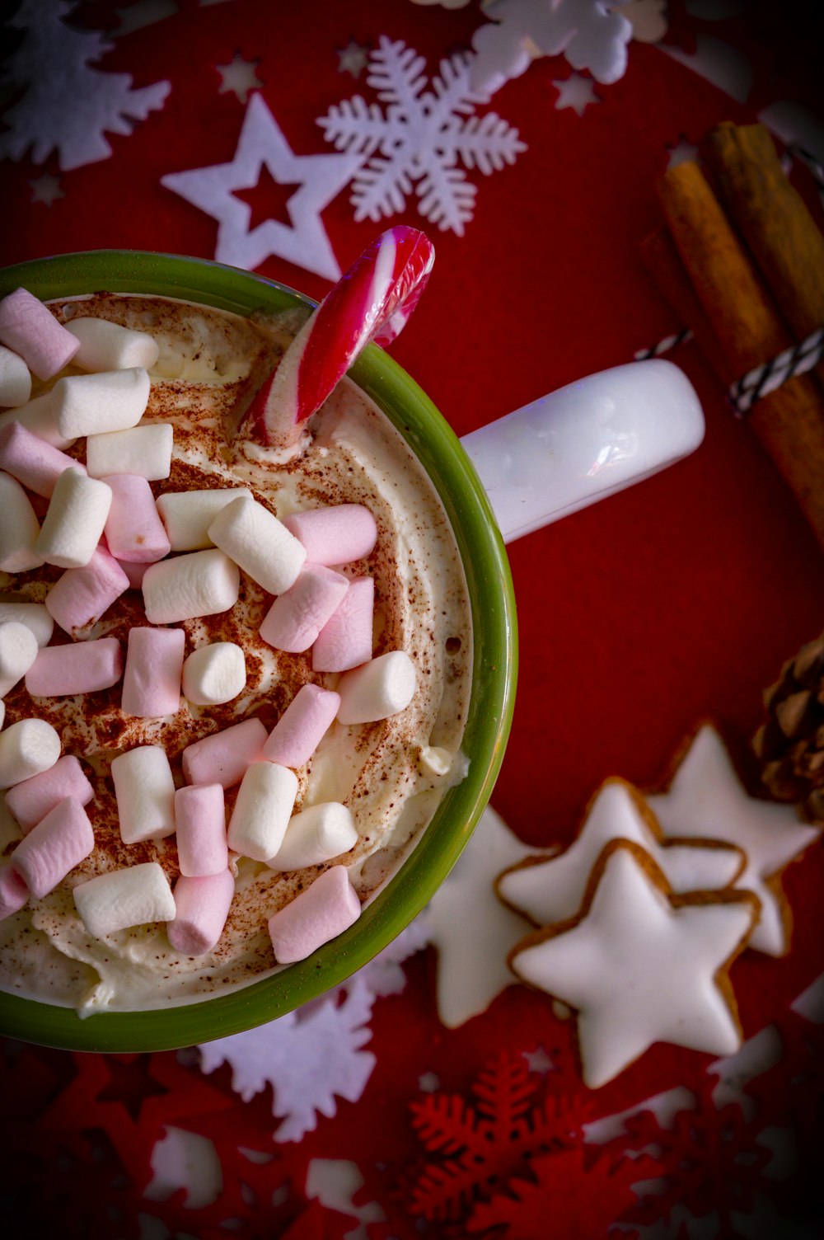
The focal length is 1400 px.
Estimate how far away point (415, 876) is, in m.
0.267
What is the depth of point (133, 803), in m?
0.257
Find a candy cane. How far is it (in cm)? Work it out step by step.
Location: (344, 331)
Opposite edges: (257, 435), (423, 235)
Span in the image = sqrt((423 - 257)**2 + (435 - 235)**2) = 260 px
Actual span ~ 4.8 cm
Depth = focal length * actual span / span in the image = 1400 * 4.8 / 260 = 25.8 cm
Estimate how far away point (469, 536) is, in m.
0.267
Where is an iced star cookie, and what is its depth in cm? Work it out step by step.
Location: (641, 964)
Opposite edges: (524, 981), (745, 941)
Span in the image = sqrt((745 - 524)**2 + (981 - 941)**2) = 225 px
Actual span ~ 5.3 cm
Depth = focal length * actual span / span in the image = 1400 * 5.3 / 225 = 33.0 cm
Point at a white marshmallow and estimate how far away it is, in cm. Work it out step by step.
Location: (144, 794)
Opposite edges: (142, 745), (147, 838)
Span in the image = sqrt((147 - 142)**2 + (838 - 745)**2) = 93 px
Actual span ~ 1.7 cm
Depth = focal length * actual span / span in the image = 1400 * 1.7 / 93 = 25.6 cm
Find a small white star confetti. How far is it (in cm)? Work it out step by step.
Location: (247, 176)
Opposite edges: (214, 164), (339, 268)
Span in the image = sqrt((339 - 214)**2 + (268 - 164)**2) = 163 px
Actual span ~ 4.0 cm
Depth = focal length * actual span / span in the image = 1400 * 4.0 / 163 = 34.4 cm
